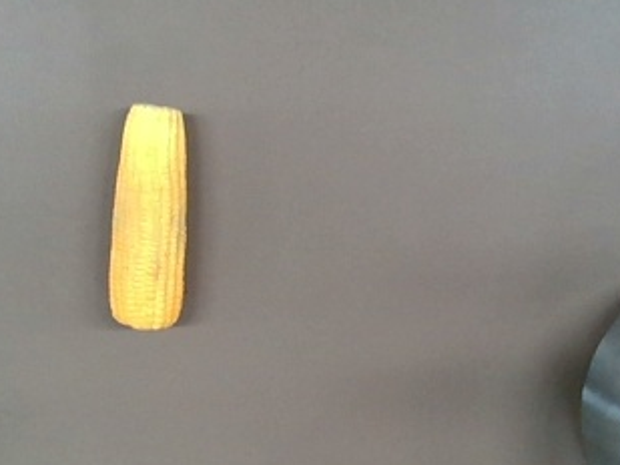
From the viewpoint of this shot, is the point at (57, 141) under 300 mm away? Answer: nope
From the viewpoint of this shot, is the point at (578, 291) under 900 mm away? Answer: yep
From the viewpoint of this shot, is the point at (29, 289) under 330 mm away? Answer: nope
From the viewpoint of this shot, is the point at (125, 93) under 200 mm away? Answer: nope
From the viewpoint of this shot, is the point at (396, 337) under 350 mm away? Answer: nope
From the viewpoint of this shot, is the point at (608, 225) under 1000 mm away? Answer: yep
